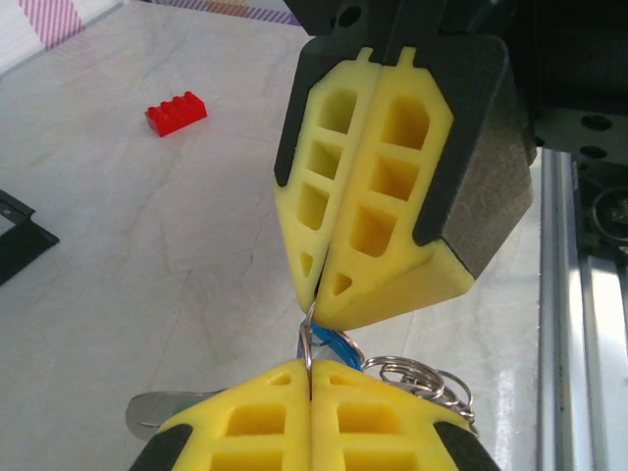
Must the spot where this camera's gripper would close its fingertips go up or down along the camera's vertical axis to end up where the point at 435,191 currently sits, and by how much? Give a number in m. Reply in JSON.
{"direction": "up", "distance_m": 0.044}

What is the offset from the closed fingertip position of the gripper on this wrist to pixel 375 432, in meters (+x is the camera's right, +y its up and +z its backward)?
(0.012, -0.002, 0.021)

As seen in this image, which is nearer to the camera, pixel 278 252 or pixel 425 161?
pixel 425 161

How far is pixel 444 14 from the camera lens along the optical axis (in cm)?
7.3

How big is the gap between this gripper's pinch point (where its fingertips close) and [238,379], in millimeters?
198

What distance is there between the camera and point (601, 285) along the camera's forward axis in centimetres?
31.6

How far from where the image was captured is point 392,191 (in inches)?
3.46

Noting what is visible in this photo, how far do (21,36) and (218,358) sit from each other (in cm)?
59.4

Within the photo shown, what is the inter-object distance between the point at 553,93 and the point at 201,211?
32.2 centimetres

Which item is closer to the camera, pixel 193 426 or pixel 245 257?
pixel 193 426

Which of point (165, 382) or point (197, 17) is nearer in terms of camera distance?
point (165, 382)

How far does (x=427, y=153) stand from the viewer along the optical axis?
0.075 m

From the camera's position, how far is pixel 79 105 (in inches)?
19.39

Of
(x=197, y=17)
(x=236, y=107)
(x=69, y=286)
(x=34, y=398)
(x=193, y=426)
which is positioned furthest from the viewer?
(x=197, y=17)

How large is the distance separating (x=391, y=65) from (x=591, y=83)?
0.049 metres

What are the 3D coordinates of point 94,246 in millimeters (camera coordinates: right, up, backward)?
(-195, -9, -348)

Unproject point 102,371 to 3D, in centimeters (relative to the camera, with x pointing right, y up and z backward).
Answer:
(-14.9, -9.8, -27.7)

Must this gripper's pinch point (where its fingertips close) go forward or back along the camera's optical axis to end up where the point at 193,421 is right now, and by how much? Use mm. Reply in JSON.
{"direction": "back", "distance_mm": 28}

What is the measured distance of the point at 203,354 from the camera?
0.284m

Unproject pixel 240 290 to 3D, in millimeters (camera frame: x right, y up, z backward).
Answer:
(-56, -45, -318)

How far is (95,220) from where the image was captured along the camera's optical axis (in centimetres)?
36.8

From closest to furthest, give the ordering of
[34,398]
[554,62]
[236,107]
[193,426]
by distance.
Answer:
[193,426]
[554,62]
[34,398]
[236,107]

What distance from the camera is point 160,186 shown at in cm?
39.6

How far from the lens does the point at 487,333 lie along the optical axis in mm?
291

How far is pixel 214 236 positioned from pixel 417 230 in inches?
11.71

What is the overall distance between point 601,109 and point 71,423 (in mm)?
322

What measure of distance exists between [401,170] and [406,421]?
0.159 ft
